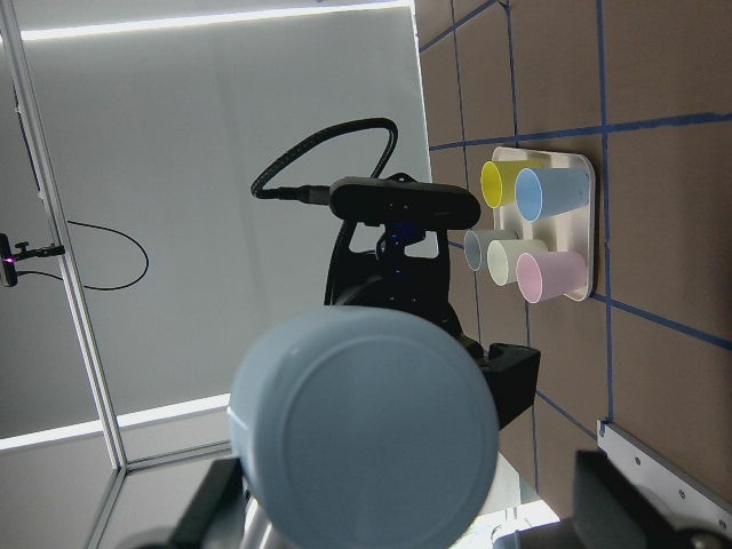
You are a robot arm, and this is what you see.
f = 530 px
1. Longest side of the cup at <547, 191> — how long? Answer in millimeters. A rough figure will do. Write numbers in words.
One hundred one millimetres.
2. Quick check: width of the cup at <547, 191>? Answer in millimeters. A rough figure will do. Write numbers in words.
Sixty-five millimetres.
